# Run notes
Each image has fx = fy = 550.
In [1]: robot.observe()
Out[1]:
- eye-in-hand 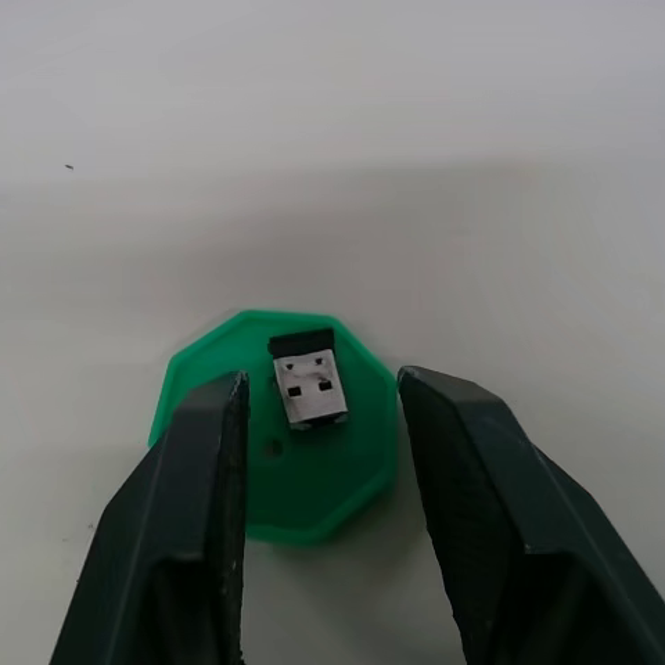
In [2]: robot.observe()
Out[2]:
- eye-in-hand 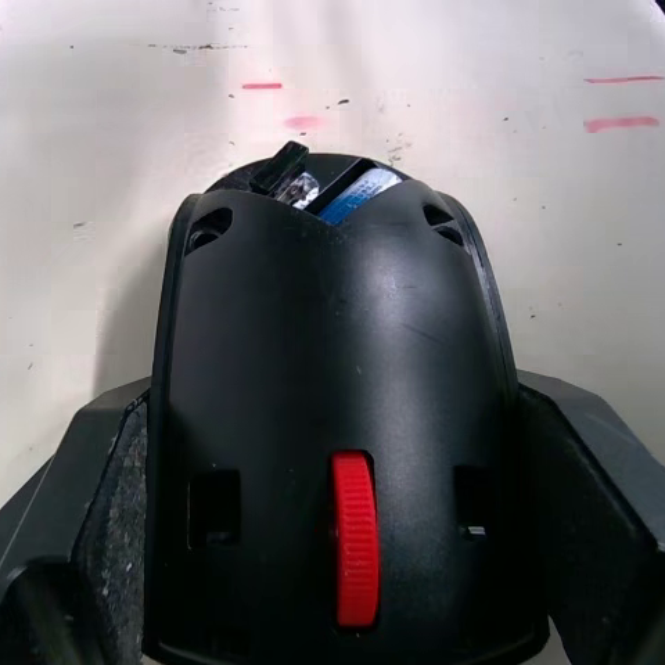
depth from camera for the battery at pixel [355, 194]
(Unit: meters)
0.107
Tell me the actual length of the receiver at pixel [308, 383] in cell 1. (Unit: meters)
0.020
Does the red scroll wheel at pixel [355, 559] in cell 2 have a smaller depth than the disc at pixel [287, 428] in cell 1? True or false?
True
